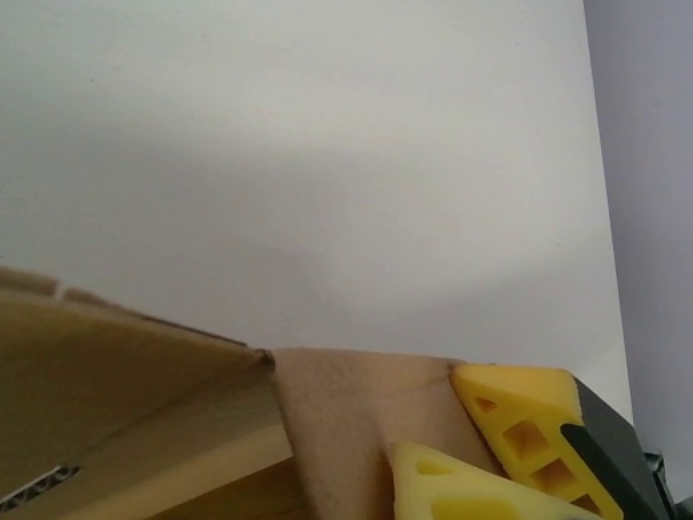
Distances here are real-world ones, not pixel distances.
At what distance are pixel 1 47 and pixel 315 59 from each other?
0.487 ft

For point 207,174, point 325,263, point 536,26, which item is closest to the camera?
point 207,174

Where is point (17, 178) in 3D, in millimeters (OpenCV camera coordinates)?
(-108, -27, 173)

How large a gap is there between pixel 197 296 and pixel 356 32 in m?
0.184

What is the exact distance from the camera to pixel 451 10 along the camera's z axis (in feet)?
1.272

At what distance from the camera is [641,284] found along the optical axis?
667 millimetres

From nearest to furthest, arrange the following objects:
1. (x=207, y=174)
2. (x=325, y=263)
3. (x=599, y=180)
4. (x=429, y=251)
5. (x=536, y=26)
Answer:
(x=207, y=174) → (x=325, y=263) → (x=429, y=251) → (x=536, y=26) → (x=599, y=180)

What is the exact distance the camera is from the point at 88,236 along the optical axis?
0.188 metres

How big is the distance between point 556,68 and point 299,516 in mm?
567

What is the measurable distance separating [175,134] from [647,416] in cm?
70.3

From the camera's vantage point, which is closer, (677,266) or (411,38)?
(411,38)

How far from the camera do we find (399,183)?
32.5cm

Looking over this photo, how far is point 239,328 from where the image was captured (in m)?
0.232

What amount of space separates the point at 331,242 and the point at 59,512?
0.167 metres

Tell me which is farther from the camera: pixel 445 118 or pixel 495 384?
pixel 445 118

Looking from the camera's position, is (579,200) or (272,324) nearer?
(272,324)

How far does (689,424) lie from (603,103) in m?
0.422

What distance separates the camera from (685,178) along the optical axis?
0.624m

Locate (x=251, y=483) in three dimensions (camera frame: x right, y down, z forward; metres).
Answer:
(-0.014, 0.033, 0.075)

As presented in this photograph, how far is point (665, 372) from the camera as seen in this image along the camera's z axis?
654 millimetres

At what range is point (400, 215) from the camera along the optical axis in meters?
0.324

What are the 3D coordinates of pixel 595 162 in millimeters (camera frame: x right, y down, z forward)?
(291, -114, 610)

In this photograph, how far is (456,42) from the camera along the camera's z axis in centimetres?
39.0
